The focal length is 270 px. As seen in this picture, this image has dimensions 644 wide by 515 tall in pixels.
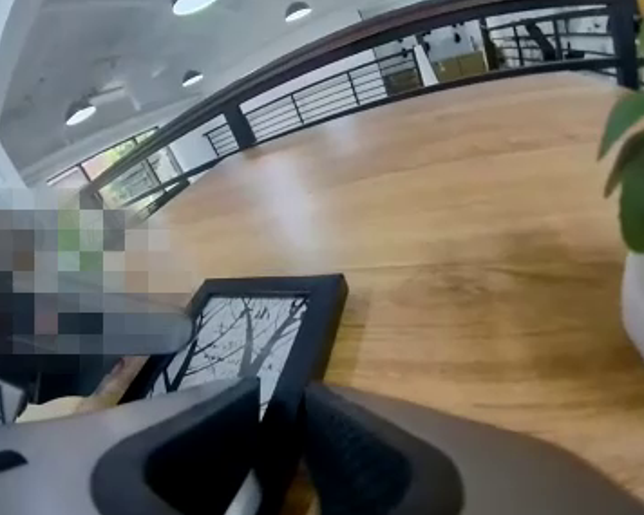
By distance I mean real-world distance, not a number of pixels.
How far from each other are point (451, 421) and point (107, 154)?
6.10m

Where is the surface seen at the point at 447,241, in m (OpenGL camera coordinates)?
(0.083, 0.010, -0.175)

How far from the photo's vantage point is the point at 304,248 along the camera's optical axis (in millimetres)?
225

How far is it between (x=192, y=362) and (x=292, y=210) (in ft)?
0.66

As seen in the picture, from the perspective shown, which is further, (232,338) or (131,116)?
(131,116)

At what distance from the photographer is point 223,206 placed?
0.40 metres

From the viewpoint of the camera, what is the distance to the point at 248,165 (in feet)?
1.93

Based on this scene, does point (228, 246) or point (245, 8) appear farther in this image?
point (245, 8)

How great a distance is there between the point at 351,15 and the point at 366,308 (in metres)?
6.26

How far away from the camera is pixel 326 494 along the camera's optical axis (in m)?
0.09

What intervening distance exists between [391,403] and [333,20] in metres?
6.26

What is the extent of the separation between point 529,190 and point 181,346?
26.6 cm

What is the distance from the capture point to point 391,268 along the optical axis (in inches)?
6.82

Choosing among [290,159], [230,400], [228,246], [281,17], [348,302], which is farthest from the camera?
[281,17]

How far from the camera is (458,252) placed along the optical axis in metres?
0.16

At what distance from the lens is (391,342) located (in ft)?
0.43

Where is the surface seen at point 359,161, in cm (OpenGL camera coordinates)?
(5.1, 12.6, -35.1)

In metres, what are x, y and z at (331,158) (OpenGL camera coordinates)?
(0.017, 0.151, -0.403)

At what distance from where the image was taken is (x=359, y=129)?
1.657 feet

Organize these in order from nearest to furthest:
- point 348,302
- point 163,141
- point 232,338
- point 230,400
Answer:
1. point 230,400
2. point 232,338
3. point 348,302
4. point 163,141

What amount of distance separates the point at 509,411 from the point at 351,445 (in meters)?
0.06

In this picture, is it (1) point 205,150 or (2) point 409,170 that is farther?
(1) point 205,150

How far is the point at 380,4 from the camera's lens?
414.5cm
